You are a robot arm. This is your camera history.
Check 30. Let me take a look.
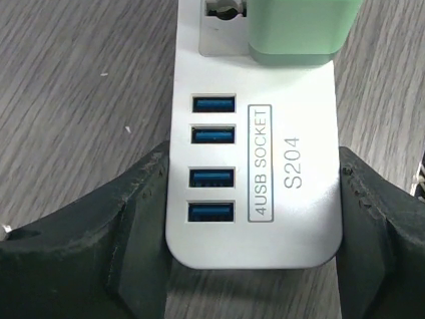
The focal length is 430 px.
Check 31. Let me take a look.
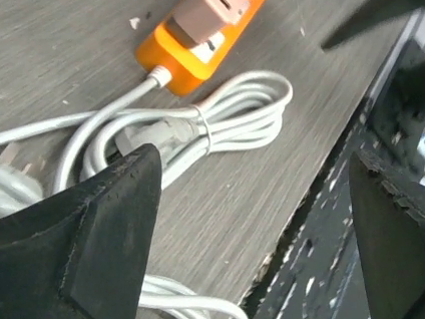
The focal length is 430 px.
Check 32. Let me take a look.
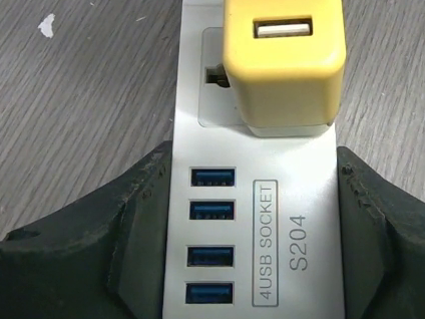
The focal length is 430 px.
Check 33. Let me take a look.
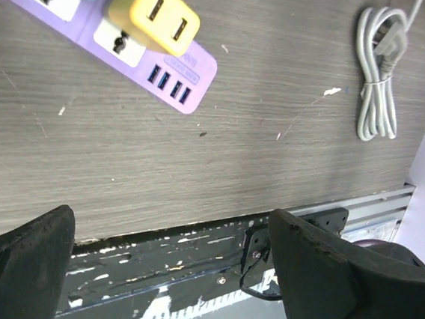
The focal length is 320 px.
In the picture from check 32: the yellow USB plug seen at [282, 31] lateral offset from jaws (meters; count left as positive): -0.007
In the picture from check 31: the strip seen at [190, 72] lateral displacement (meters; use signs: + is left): 0.045
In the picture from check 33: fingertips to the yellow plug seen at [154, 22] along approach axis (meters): 0.088
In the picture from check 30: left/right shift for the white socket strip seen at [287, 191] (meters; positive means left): -0.010
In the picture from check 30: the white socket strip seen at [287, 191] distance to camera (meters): 0.119
